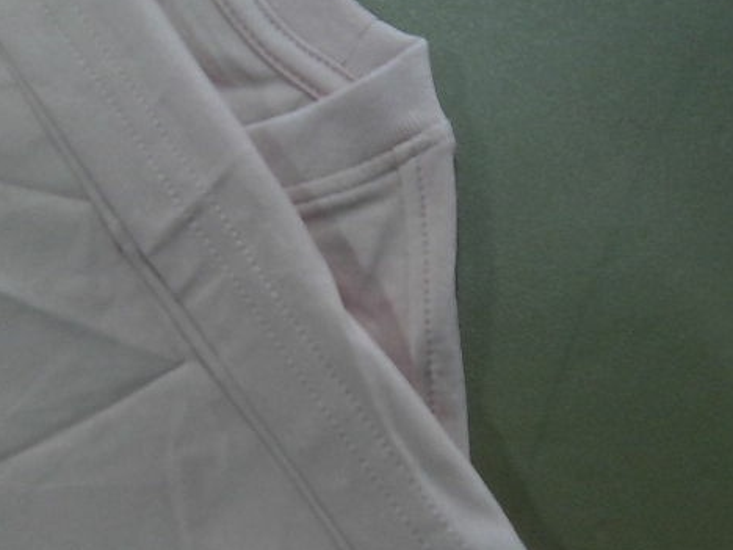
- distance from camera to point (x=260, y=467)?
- 15.4cm.
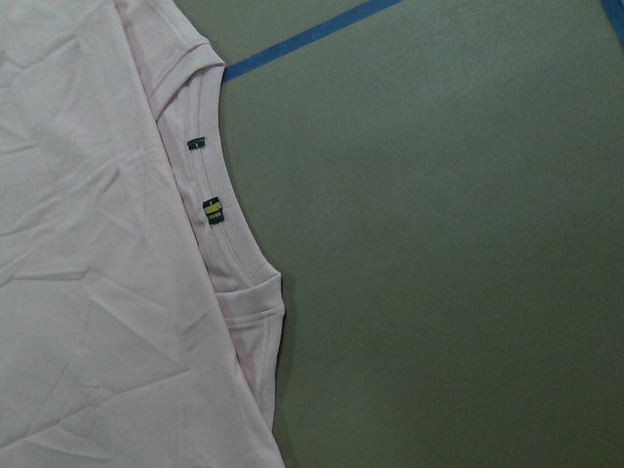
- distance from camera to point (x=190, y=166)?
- 31.0cm.
